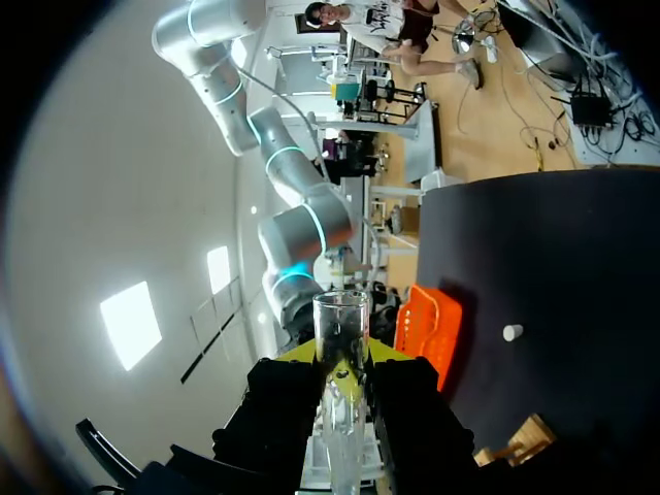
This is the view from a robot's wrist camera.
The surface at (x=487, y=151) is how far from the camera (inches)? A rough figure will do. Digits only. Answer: 43
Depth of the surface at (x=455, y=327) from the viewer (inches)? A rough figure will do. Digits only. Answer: 15
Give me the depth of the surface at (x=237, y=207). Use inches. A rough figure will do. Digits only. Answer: 132
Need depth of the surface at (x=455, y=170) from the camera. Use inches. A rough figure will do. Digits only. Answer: 60
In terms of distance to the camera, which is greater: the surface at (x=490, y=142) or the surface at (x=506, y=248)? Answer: surface at (x=490, y=142)
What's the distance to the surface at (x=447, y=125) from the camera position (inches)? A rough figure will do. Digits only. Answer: 59
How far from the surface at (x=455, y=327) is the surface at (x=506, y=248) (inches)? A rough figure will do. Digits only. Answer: 8
